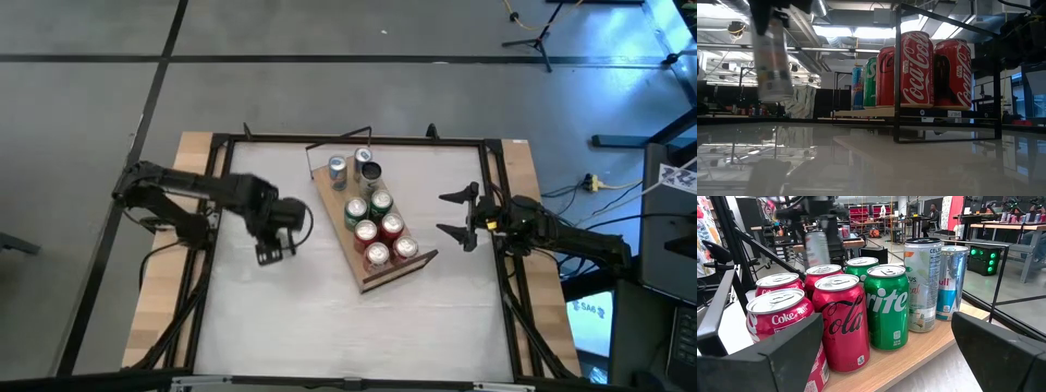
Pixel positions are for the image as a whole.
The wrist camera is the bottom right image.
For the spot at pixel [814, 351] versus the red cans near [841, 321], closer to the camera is the spot at pixel [814, 351].
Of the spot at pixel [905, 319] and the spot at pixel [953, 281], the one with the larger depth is the spot at pixel [953, 281].
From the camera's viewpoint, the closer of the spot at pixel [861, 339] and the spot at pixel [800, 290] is the spot at pixel [800, 290].
